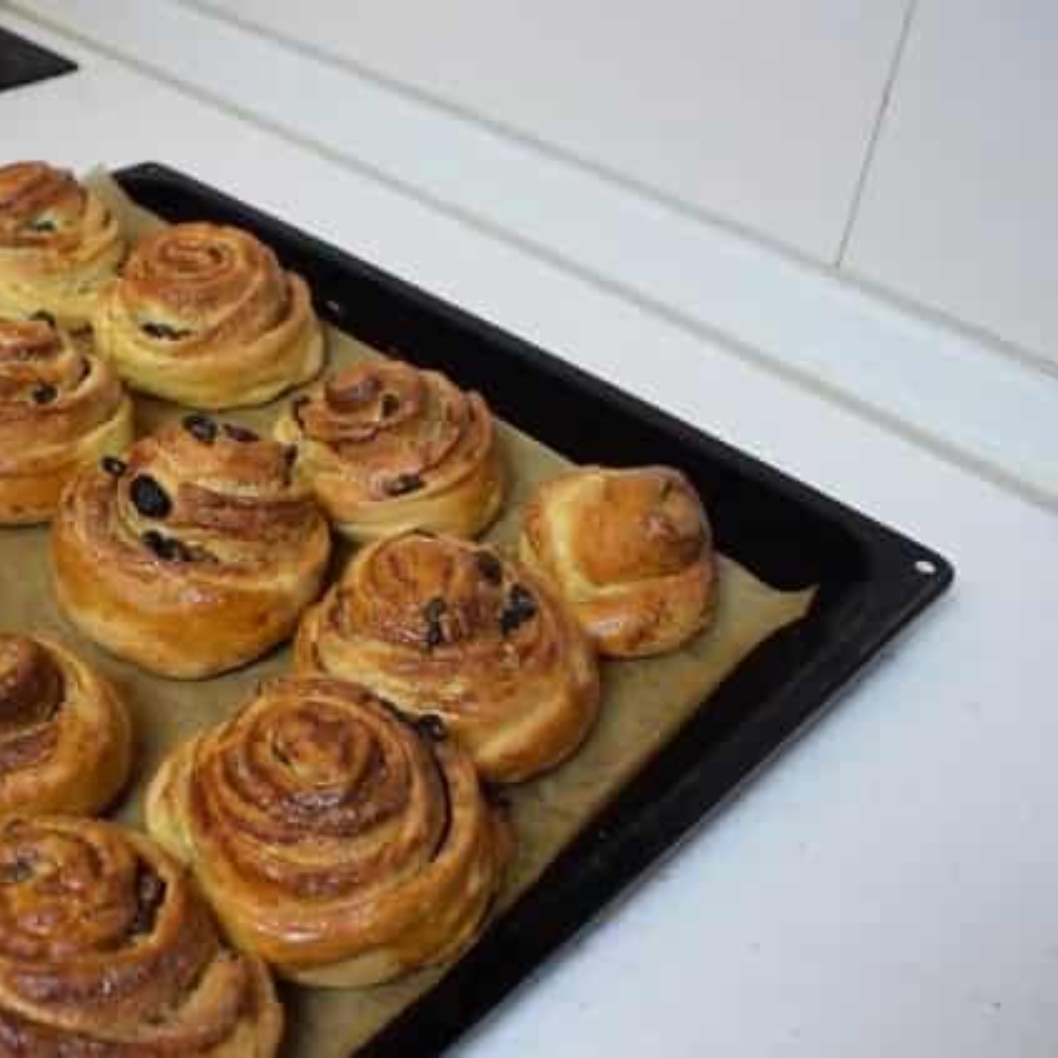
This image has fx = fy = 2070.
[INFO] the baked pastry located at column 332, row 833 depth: 56.7 cm
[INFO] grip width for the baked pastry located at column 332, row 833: 9.8 cm
